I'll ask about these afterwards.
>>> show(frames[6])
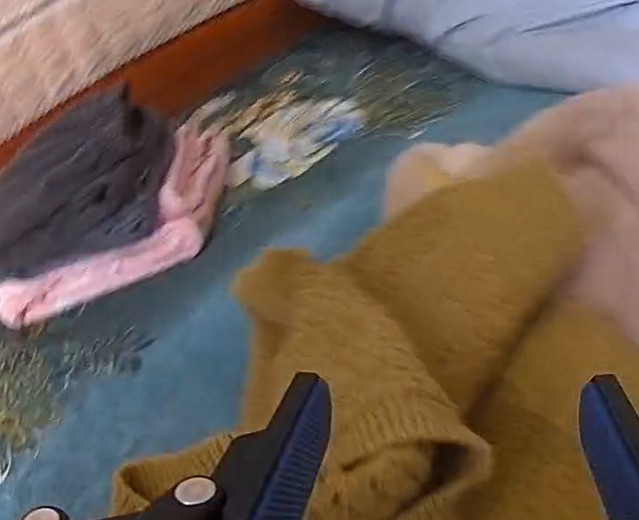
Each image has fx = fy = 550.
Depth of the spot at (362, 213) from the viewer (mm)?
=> 532 millimeters
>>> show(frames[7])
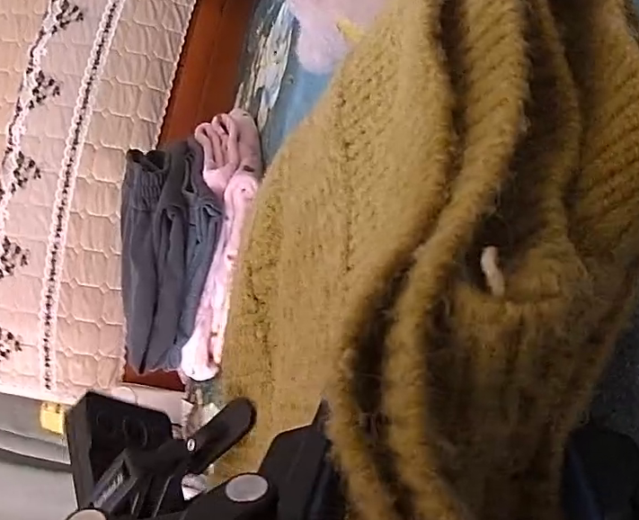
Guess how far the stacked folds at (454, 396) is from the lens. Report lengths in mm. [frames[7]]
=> 90 millimeters
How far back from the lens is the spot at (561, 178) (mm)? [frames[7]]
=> 93 millimeters
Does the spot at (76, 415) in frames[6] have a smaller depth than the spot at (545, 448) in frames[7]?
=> nope
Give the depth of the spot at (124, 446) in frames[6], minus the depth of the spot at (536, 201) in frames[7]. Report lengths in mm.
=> 315 millimeters
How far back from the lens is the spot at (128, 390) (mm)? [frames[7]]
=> 985 millimeters
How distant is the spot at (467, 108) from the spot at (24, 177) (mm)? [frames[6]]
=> 529 millimeters
